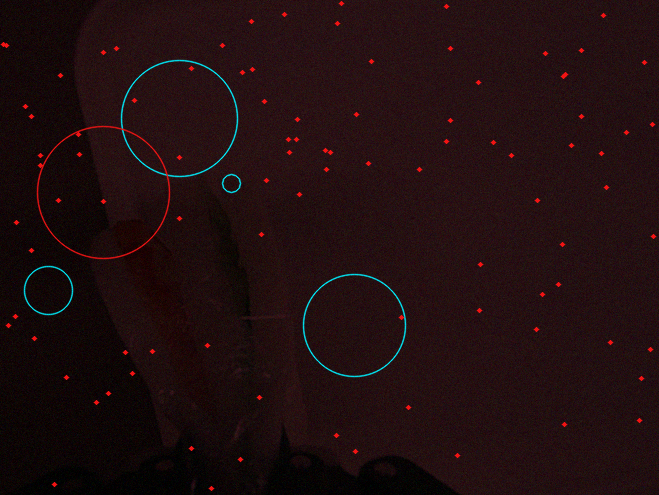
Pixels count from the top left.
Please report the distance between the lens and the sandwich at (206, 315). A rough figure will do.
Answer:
0.13 m.
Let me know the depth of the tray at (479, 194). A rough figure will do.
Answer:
0.23 m.
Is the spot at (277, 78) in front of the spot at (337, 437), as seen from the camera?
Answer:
Yep.
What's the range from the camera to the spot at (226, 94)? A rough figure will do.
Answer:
0.21 m.
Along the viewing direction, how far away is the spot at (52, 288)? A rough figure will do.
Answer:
0.21 m.
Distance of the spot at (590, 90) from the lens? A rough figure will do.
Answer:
0.22 m.
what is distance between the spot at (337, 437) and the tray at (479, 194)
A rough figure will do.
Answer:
0.13 m.
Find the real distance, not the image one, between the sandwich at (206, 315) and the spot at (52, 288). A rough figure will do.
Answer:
0.12 m.
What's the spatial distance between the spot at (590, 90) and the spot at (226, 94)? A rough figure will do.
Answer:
0.15 m.
